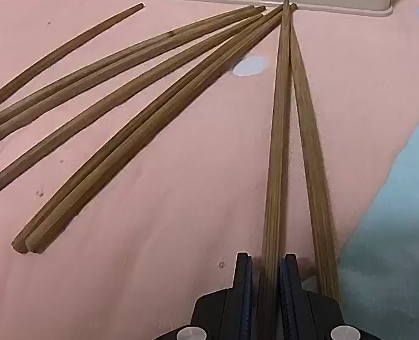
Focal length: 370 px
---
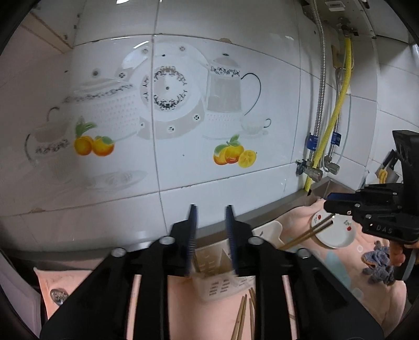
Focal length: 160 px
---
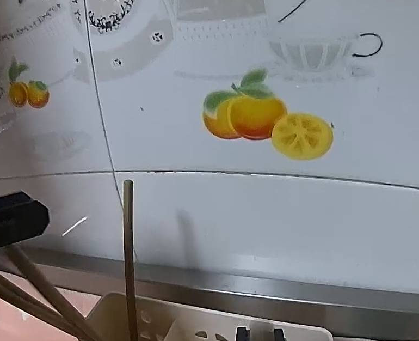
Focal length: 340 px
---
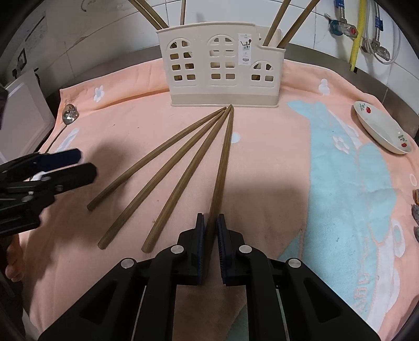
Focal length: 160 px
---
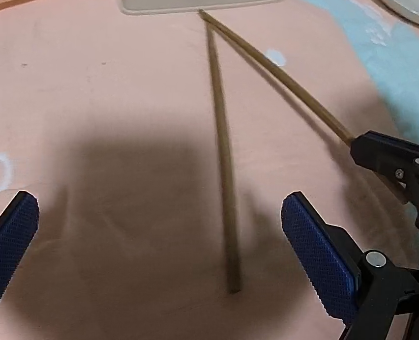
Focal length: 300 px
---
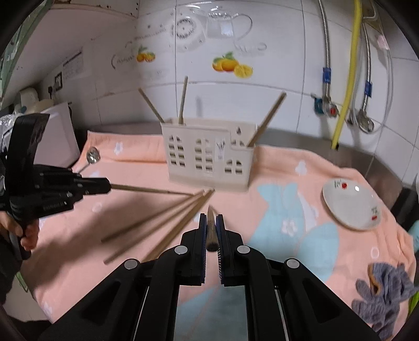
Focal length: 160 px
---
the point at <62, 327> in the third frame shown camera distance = 8in
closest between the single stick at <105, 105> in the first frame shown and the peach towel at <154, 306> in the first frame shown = The peach towel
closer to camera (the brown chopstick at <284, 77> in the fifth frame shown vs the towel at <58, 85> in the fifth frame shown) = The towel
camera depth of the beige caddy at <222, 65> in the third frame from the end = 8in
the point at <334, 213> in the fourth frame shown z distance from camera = 5in
